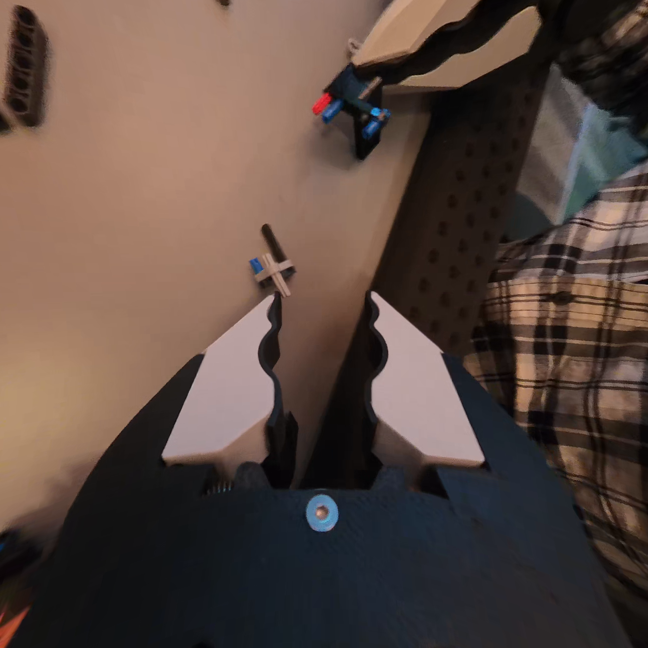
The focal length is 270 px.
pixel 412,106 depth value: 19.8 cm.
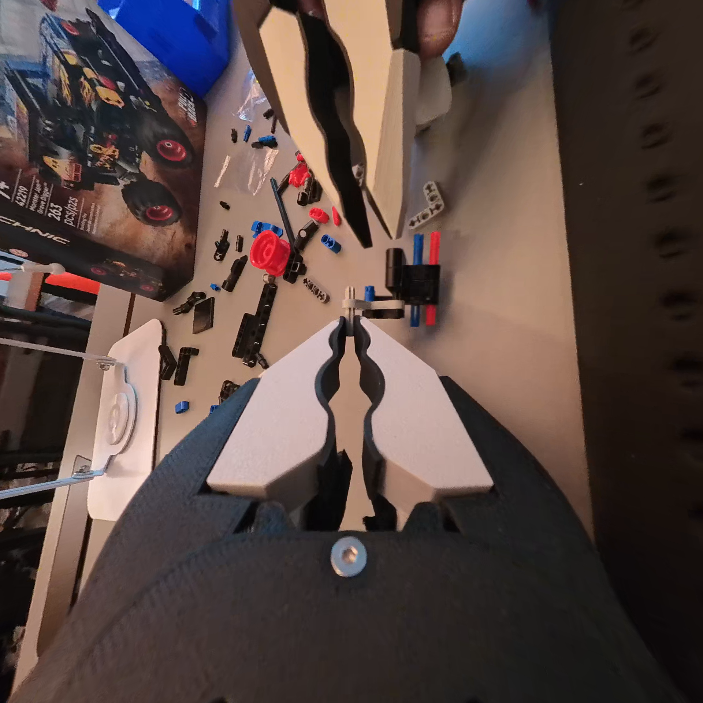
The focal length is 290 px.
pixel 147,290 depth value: 33.7 cm.
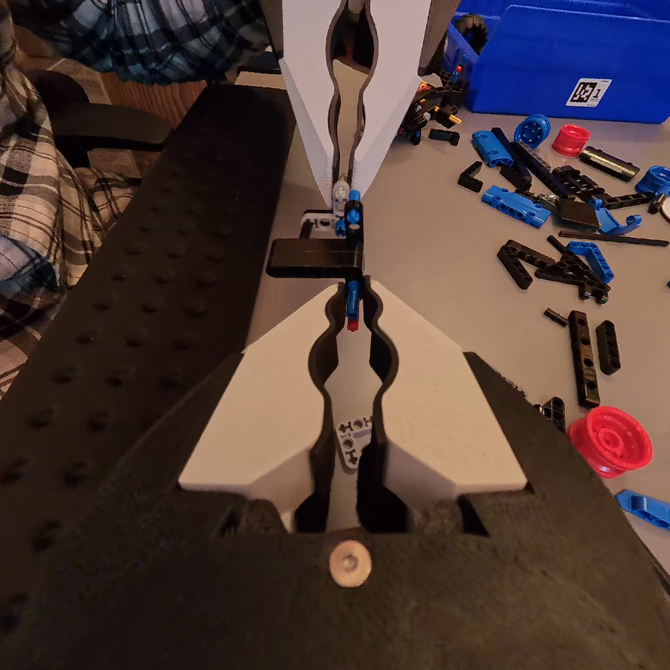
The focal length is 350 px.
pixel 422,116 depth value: 34.2 cm.
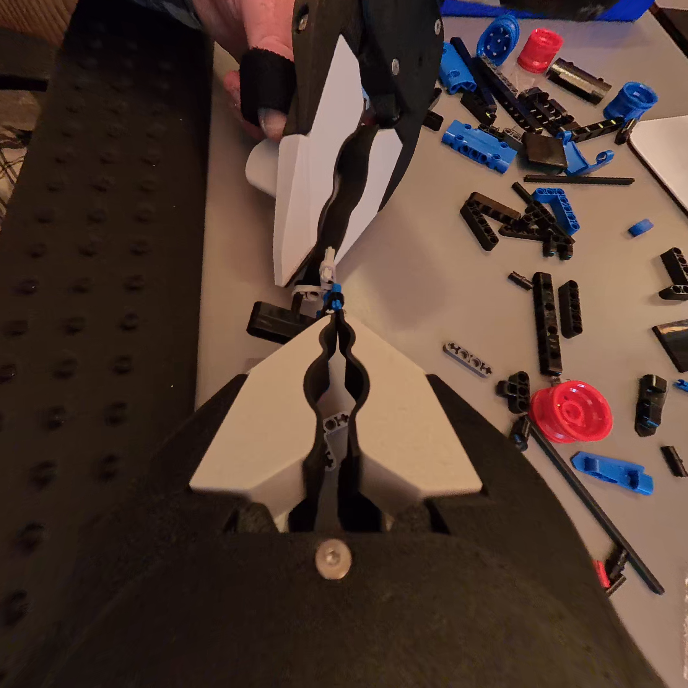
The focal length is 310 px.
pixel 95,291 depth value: 14.8 cm.
